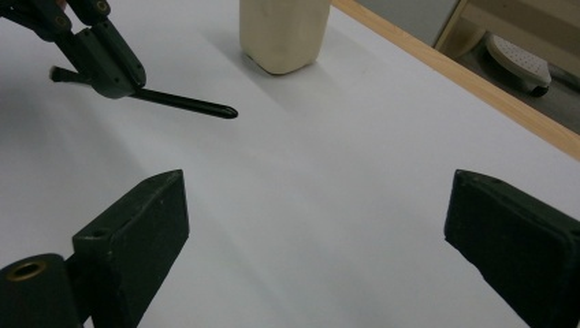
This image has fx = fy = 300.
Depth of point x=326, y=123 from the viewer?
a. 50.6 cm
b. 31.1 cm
b
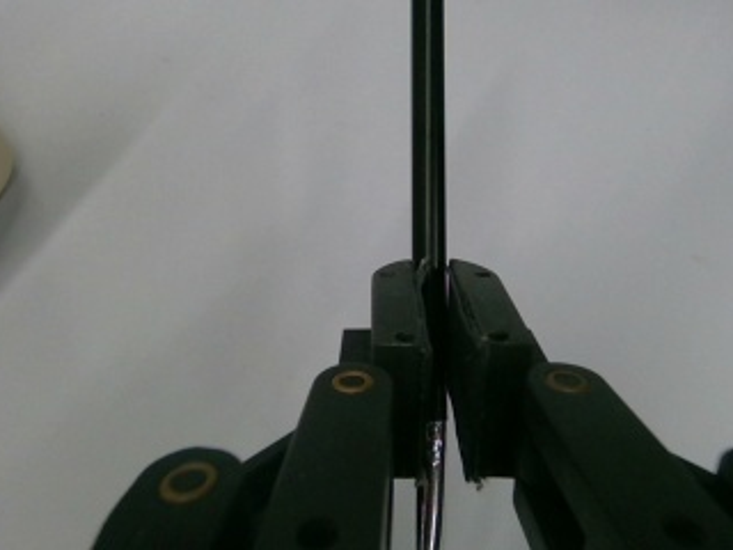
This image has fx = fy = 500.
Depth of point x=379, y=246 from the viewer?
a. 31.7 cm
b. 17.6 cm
b
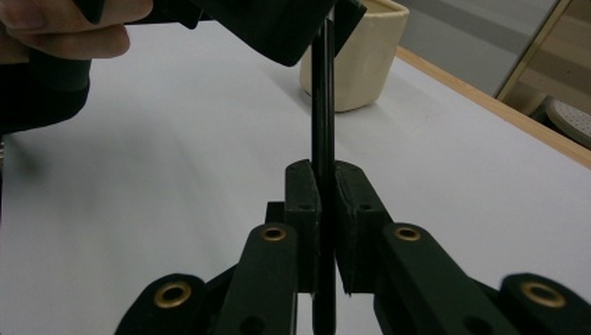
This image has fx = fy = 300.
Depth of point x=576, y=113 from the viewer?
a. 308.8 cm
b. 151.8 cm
b
